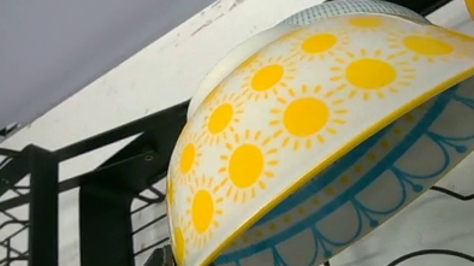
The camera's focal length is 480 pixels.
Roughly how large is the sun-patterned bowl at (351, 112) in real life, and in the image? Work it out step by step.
Real size: about 8.2 cm
Edge pixels: (172, 242), (462, 35)
Apparent size = sqrt((462 - 172)^2 + (242 - 35)^2) = 356 px
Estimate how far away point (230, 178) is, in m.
0.106
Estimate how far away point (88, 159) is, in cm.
47.9
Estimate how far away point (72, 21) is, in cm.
47.0
